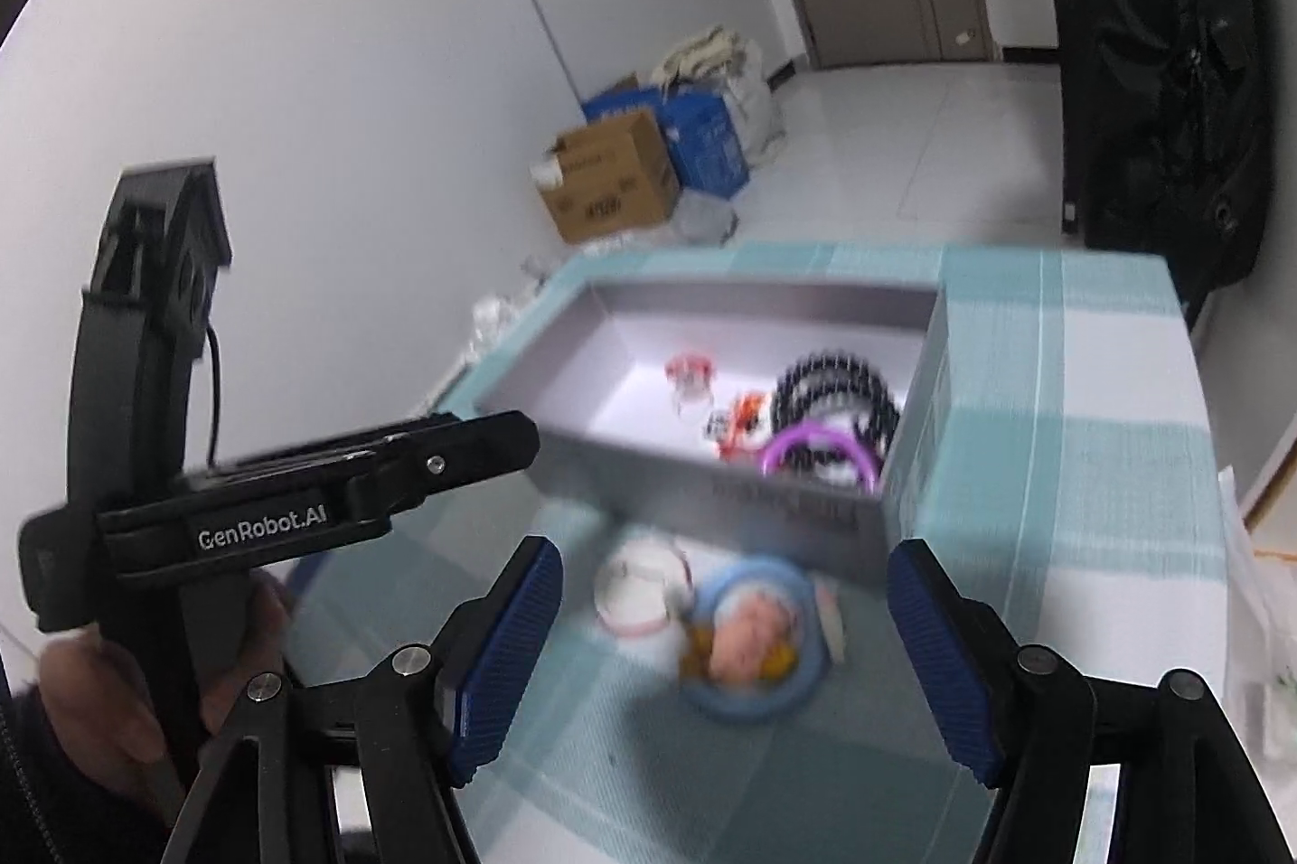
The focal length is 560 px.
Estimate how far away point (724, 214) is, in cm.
122.9
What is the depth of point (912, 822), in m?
0.12
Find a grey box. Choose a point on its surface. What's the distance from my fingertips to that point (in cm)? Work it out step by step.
Where the fingertips would meet: pixel (732, 553), depth ~ 12.9 cm
Grey box: pixel (588, 378), depth ~ 28.9 cm
Forward = object depth - fingertip depth = 28.9 - 12.9 = 16.0 cm
Right of the fingertips ~ -7.4 cm
Down from the fingertips ~ -4.8 cm
Straight-line distance = sqrt(forward**2 + right**2 + down**2) = sqrt(16.0**2 + (-7.4)**2 + (-4.8)**2) = 18.3 cm
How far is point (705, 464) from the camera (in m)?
0.17
